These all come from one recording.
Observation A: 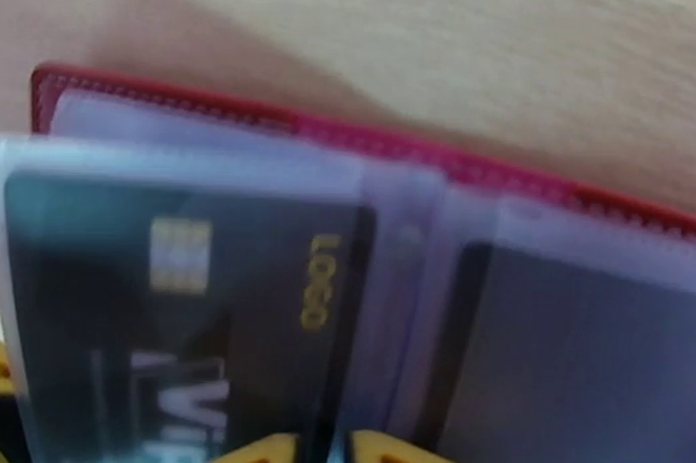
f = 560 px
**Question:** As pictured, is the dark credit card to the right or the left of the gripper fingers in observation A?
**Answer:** left

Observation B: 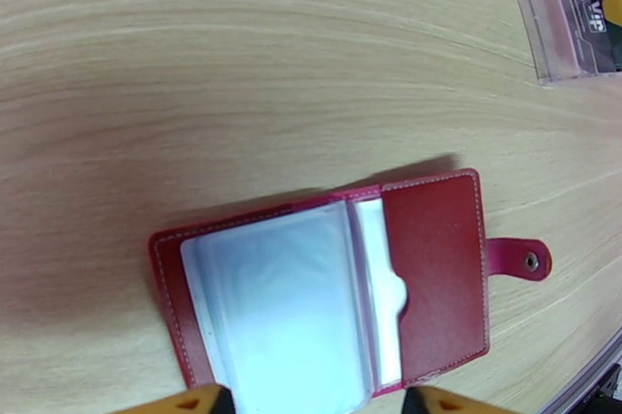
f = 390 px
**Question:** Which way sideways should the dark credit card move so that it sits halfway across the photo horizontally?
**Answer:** left

